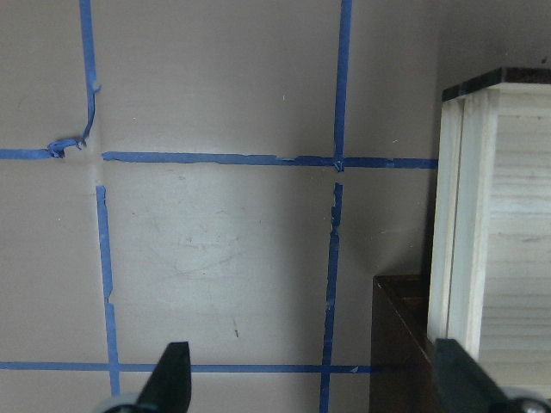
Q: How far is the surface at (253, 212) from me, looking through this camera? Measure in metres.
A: 0.411 m from the camera.
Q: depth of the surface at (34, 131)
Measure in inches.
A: Roughly 15.3 in.
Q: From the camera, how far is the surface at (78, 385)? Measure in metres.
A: I'd say 0.451 m.
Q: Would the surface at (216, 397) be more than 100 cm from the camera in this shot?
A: No
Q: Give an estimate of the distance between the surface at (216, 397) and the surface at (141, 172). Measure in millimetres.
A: That's roughly 268 mm.
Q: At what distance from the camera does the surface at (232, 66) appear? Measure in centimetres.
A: Roughly 37.9 cm from the viewpoint.
